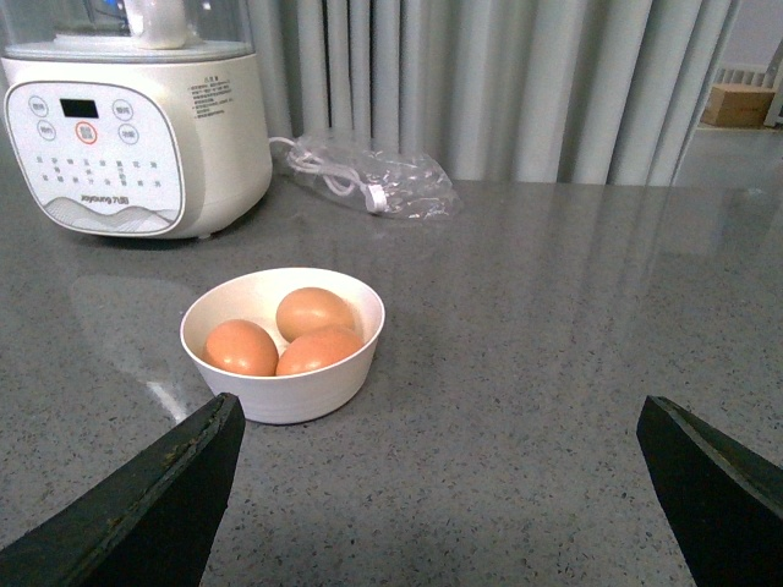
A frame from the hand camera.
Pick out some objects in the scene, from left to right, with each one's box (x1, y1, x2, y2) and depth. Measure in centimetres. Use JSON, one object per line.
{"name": "white kitchen appliance", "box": [0, 0, 272, 238], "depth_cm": 39.7}
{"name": "white oval bowl", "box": [180, 268, 385, 424], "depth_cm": 33.3}
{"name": "brown egg", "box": [202, 319, 279, 377], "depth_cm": 27.3}
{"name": "white cable in plastic bag", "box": [270, 128, 461, 219], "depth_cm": 63.3}
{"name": "brown egg", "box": [275, 287, 355, 342], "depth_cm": 31.1}
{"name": "brown egg", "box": [276, 325, 363, 375], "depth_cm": 27.0}

